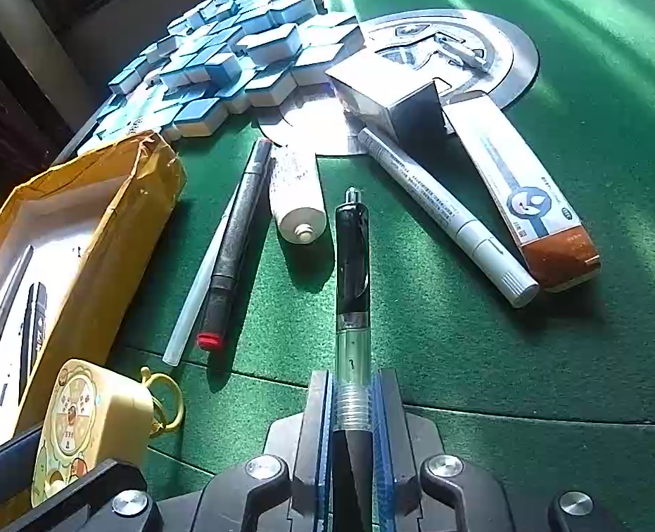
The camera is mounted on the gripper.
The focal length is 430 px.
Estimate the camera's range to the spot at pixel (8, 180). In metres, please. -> 0.930 metres
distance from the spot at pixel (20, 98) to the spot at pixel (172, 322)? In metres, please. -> 1.810 metres
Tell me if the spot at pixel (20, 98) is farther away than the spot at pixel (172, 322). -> yes
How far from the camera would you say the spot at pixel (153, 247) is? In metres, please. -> 0.262 metres
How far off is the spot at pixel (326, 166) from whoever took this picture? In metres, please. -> 0.266 metres
